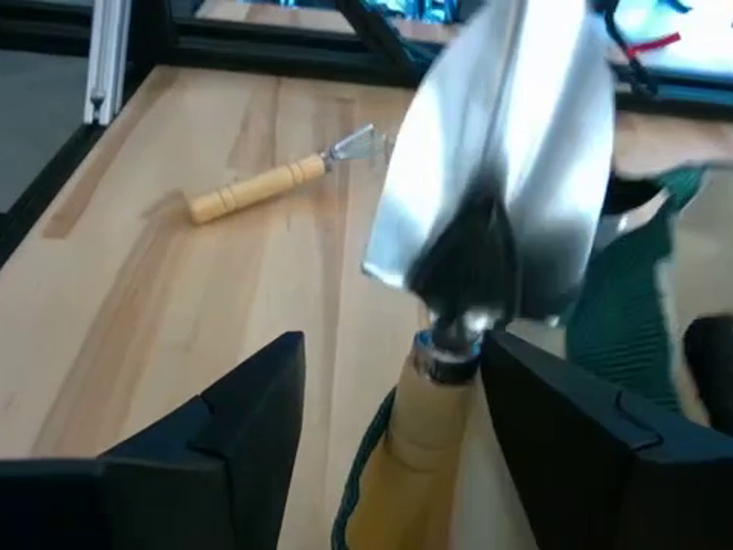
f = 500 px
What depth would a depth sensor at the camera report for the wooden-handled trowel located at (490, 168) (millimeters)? 96 mm
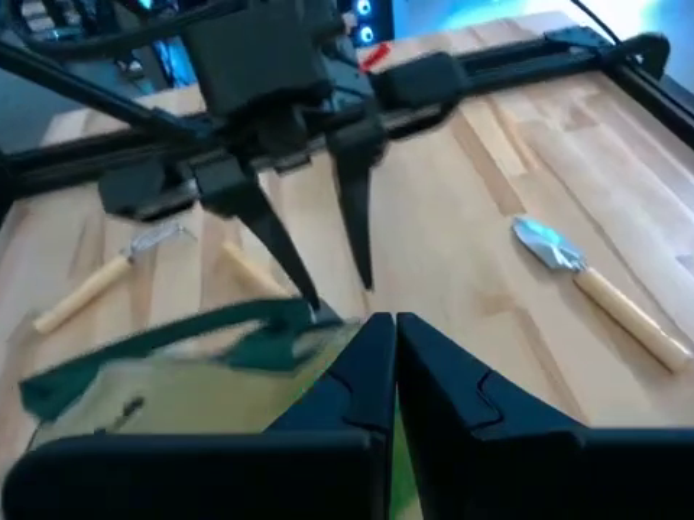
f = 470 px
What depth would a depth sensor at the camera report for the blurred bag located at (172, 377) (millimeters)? 208 mm
